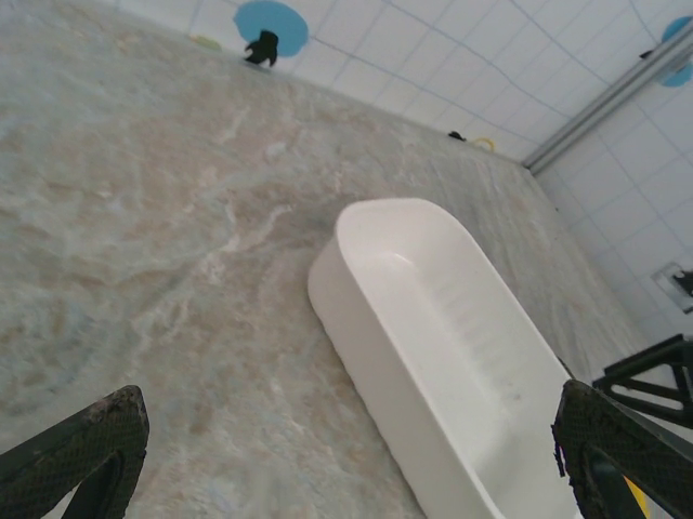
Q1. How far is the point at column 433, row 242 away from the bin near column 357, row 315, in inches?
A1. about 6.1 inches

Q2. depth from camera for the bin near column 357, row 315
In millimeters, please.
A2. about 265 millimeters

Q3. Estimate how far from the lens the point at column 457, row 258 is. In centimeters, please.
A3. about 38.4 centimeters

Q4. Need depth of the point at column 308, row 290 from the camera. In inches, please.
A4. about 12.4 inches

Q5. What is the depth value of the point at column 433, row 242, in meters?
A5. about 0.391 meters

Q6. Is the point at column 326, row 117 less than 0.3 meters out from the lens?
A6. no

